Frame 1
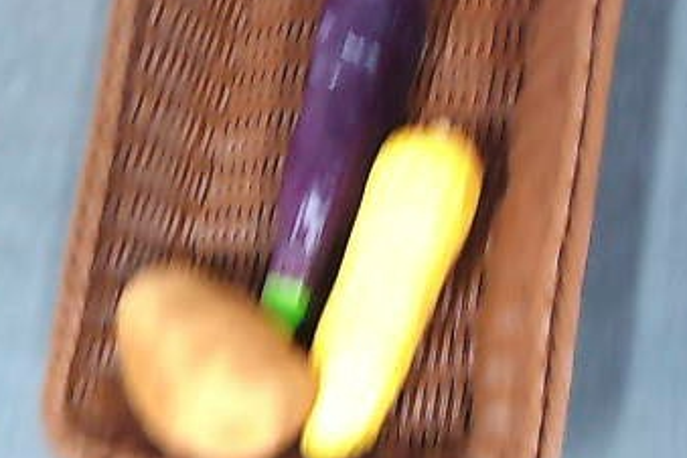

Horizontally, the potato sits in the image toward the left.
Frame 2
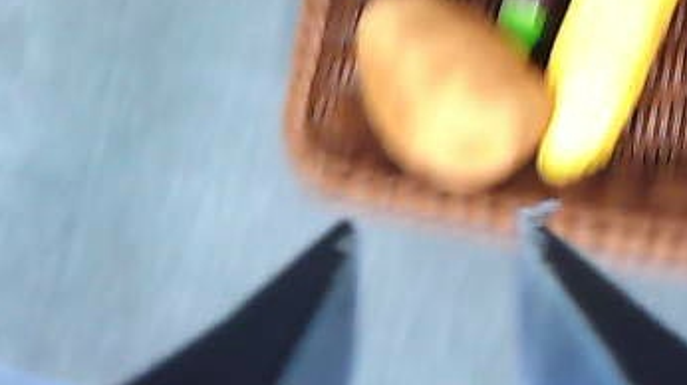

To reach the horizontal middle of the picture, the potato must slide left.
